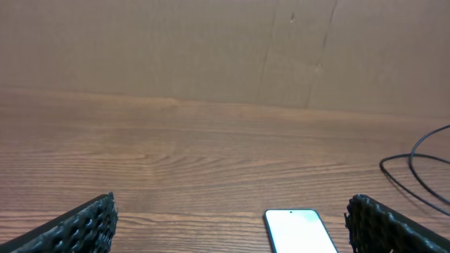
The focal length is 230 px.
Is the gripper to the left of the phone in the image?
yes

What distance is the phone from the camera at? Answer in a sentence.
In this image, the depth of the phone is roughly 27.7 centimeters.

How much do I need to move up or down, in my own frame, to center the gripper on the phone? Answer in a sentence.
In the gripper frame, the phone's up/down displacement from the approach line is 16.9 centimeters down.

